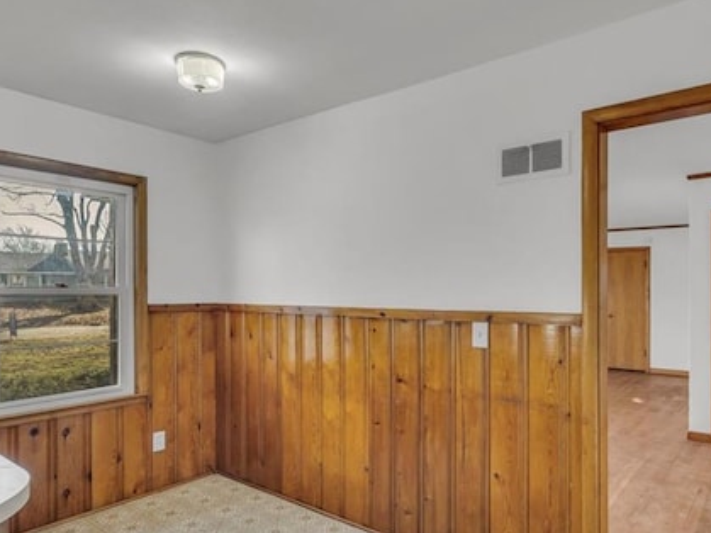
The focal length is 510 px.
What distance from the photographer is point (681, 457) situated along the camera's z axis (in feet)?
12.8

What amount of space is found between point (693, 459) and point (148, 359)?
4192 mm

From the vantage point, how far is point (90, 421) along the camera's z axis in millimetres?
3122

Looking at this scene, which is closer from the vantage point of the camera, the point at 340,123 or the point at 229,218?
the point at 340,123

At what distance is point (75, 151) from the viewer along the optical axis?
10.3 ft

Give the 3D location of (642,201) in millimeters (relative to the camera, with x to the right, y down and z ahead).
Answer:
(3281, -741, 5654)

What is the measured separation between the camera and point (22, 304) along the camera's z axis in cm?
297

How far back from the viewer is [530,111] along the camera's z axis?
229 cm

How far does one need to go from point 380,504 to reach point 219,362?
161cm

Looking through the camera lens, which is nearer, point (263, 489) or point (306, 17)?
point (306, 17)

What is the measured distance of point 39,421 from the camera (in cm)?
292

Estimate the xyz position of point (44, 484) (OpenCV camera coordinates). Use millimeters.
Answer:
(-1751, 1238, 2909)

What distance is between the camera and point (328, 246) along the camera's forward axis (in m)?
3.08

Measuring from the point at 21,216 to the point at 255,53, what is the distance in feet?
5.59

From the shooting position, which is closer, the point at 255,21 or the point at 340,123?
the point at 255,21

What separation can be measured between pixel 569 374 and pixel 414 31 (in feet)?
5.20

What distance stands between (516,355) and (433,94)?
1381mm

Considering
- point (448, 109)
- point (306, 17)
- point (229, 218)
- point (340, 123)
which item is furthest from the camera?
point (229, 218)

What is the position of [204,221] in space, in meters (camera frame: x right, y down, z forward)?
(-1.08, -0.32, 3.73)

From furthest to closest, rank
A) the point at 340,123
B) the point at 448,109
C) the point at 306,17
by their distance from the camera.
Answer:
the point at 340,123, the point at 448,109, the point at 306,17

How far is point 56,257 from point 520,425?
278 cm

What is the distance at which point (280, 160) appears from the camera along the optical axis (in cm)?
338

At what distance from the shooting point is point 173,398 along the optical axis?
3497 mm
